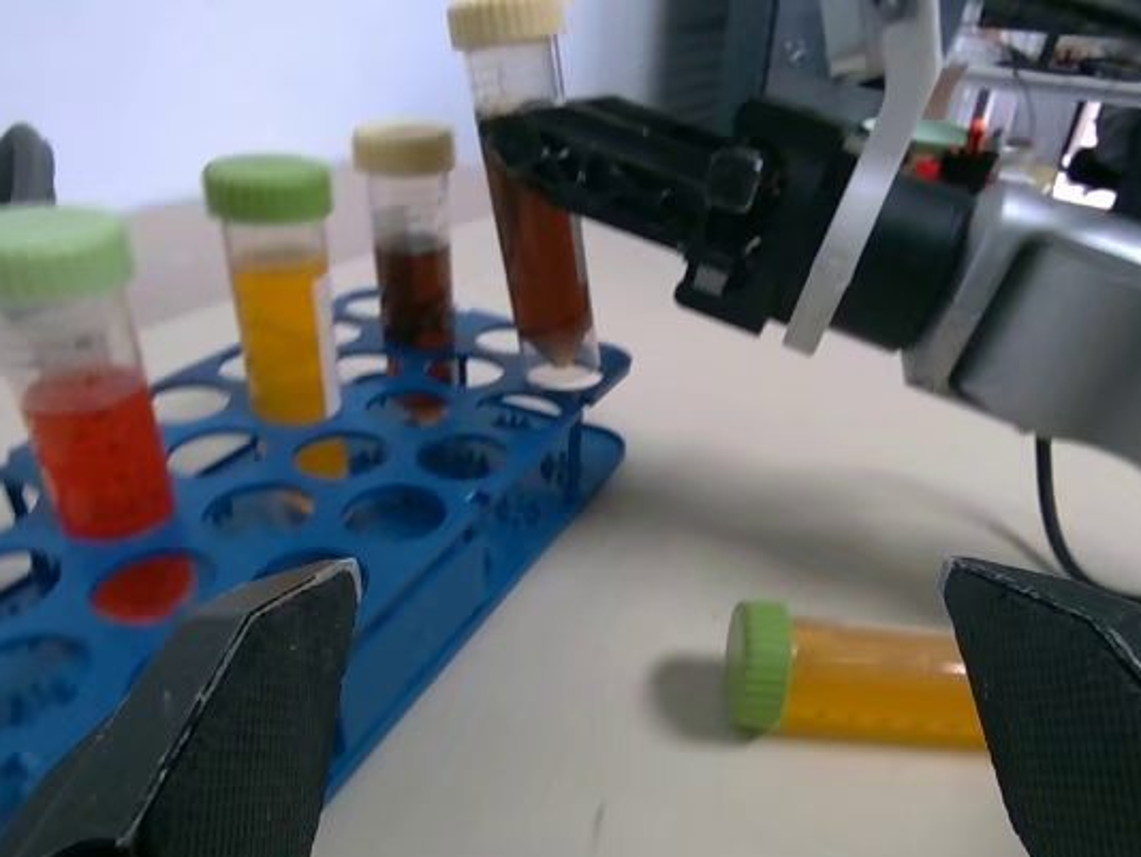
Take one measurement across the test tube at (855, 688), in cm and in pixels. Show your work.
True size: about 3.0 cm
Edges: (851, 739), (862, 626)
Apparent size = sqrt((862 - 851)^2 + (739 - 626)^2) = 114 px
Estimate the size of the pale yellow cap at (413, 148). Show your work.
True size: about 3.3 cm
Edges: (353, 148), (454, 148)
Apparent size = 454 - 353 = 101 px
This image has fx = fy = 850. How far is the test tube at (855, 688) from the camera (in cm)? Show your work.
Depth = focal length * true size / apparent size = 850 * 3.0 / 114 = 22.4 cm
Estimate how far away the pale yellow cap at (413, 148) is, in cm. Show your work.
Depth = focal length * true size / apparent size = 850 * 3.3 / 101 = 27.8 cm
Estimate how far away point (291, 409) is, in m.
0.261
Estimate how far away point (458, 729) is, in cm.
22.4
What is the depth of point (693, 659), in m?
0.250
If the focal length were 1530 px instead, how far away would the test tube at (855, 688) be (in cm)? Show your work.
Depth = focal length * true size / apparent size = 1530 * 3.0 / 114 = 40.3 cm
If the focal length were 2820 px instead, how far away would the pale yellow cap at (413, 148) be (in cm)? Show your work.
Depth = focal length * true size / apparent size = 2820 * 3.3 / 101 = 92.1 cm
